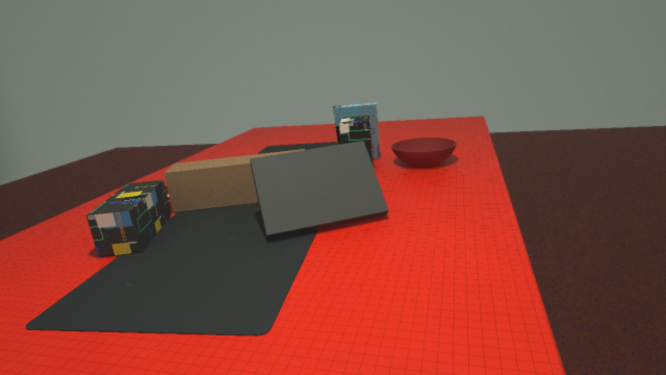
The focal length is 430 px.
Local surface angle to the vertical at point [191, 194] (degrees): 0
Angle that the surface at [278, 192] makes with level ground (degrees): 46
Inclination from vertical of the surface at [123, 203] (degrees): 90
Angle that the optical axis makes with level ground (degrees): 18
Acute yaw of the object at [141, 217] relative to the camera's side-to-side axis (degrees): 85
